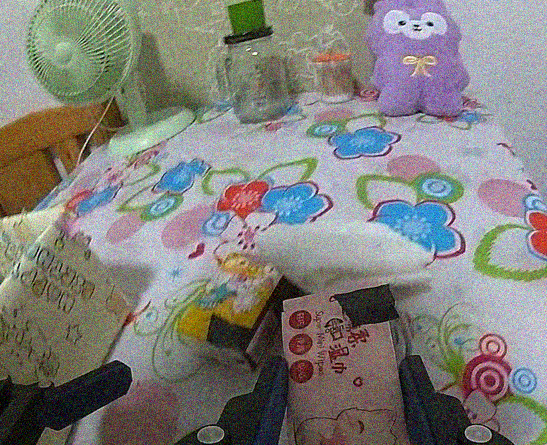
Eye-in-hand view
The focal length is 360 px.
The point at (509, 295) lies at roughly 7.6 in from the camera.
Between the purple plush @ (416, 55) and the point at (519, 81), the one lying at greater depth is the point at (519, 81).
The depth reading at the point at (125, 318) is 10.0 in.
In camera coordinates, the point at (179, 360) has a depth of 8.5 in.
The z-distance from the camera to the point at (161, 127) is 23.2 in.
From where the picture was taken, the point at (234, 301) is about 8.4 in away.
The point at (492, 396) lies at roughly 5.7 in from the camera.
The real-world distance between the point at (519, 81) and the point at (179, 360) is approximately 25.8 in.
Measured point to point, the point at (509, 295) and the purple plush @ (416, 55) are 14.3 in apart.
